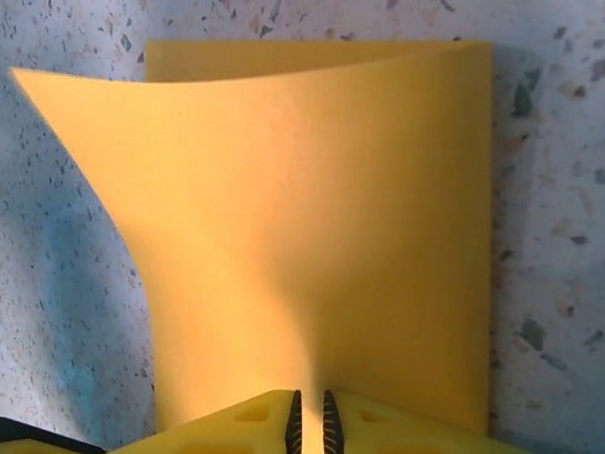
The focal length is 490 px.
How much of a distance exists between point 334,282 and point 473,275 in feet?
0.08

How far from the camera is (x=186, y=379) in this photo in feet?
0.42

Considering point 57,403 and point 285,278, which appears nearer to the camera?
point 285,278

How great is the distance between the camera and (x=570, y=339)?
63 millimetres

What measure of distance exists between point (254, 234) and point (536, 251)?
0.05m

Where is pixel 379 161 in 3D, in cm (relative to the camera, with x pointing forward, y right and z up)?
(7.3, 1.2, 1.0)

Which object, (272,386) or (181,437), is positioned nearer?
(181,437)

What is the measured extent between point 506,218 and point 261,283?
0.162ft

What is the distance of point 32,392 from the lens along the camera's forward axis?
0.743ft

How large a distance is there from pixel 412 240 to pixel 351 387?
0.03 m

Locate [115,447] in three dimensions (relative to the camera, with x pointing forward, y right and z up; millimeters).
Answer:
(171, -67, -79)

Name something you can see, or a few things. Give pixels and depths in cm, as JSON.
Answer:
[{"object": "paper", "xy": [318, 204], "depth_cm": 8.2}]

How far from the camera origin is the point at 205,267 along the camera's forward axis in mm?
108

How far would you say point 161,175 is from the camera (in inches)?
4.24

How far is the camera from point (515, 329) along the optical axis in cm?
6.8

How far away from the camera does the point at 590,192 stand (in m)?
0.06

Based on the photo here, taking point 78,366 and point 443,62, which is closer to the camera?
point 443,62

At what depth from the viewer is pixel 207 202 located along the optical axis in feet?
0.33
